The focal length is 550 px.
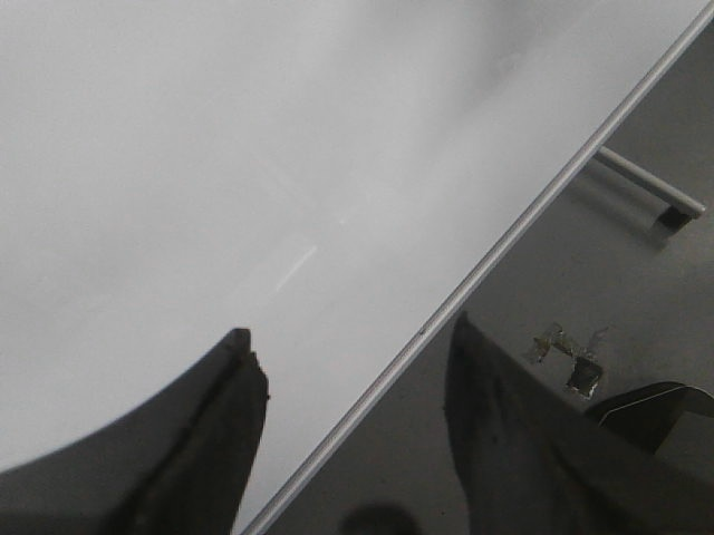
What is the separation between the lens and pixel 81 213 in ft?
0.933

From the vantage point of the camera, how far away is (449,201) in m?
0.424

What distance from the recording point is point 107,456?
0.069 m

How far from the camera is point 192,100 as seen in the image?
298 millimetres

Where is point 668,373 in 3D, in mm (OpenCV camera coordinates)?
(598, 253, 1062)

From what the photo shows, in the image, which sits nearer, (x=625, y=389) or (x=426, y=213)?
(x=426, y=213)

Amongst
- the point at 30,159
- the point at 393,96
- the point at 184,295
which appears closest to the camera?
the point at 30,159

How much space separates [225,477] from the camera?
0.313 ft

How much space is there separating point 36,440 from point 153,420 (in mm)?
281

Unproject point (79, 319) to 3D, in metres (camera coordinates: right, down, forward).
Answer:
(-0.151, 0.041, 0.298)

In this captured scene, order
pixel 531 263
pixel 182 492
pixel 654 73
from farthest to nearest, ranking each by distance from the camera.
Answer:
pixel 531 263
pixel 654 73
pixel 182 492

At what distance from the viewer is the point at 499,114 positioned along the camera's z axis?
425mm

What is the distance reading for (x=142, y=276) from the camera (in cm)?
31.0

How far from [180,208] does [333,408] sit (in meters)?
0.199

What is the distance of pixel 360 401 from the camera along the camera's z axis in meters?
0.434

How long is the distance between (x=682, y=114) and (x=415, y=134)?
1.052 meters

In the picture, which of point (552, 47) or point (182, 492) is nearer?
point (182, 492)

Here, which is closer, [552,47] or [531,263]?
[552,47]

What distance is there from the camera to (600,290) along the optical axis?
3.758 ft

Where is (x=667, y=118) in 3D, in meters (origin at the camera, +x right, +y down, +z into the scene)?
(0.665, -0.267, 1.184)

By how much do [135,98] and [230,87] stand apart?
0.167ft

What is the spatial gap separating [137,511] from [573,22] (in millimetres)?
471

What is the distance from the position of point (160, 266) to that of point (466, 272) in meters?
0.253
